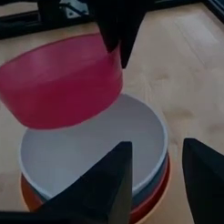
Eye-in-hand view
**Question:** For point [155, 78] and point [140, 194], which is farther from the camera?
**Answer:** point [155, 78]

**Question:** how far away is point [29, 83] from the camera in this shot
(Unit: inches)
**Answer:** 11.1

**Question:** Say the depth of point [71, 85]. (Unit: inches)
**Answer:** 8.8

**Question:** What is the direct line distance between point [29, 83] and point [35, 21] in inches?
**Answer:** 18.1

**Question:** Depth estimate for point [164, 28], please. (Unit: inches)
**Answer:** 25.4

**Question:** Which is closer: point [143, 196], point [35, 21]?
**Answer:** point [143, 196]

